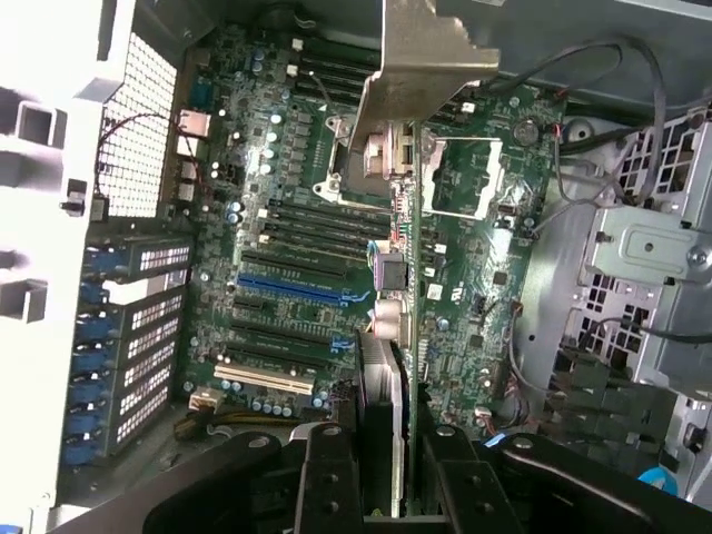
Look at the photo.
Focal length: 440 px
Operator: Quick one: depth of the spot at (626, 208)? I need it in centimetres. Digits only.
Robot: 29.3
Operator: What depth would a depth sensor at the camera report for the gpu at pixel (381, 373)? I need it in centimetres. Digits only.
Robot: 13.1
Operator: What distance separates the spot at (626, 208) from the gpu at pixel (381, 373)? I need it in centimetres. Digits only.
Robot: 25.0
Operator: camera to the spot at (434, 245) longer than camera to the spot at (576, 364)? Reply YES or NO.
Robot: YES
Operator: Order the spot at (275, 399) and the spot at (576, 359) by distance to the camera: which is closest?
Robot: spot at (576, 359)
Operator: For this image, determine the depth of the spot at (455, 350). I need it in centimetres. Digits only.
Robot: 38.5
